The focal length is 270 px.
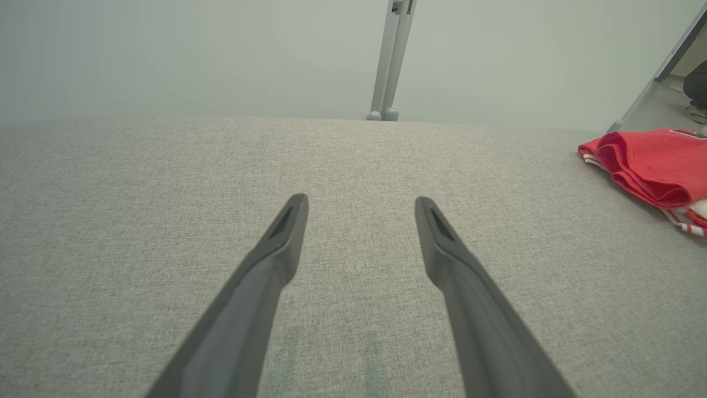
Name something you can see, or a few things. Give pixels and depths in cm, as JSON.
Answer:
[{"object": "garment", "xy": [652, 166], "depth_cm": 29.4}]

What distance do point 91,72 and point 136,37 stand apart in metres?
0.120

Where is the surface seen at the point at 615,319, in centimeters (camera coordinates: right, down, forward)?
(18.9, 9.4, 18.2)

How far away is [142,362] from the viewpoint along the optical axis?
13.1 cm

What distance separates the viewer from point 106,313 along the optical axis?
0.475 feet

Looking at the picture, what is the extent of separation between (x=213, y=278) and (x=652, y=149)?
482 millimetres

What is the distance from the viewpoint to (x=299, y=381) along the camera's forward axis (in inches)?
5.32

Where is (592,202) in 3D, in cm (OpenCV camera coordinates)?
(26.0, 1.5, 28.2)

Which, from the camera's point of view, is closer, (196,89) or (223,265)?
(223,265)

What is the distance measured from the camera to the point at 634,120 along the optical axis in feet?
3.098

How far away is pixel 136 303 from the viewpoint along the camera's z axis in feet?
0.495

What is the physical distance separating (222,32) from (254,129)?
1.069ft

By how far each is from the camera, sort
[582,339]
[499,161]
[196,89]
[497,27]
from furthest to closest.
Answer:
1. [497,27]
2. [196,89]
3. [499,161]
4. [582,339]

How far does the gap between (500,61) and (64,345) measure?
87.1 cm

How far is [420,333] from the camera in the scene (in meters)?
0.159

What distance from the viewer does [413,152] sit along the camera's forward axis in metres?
0.313

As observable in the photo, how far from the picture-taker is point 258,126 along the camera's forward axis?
1.079 ft

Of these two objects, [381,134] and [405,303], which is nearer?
[405,303]
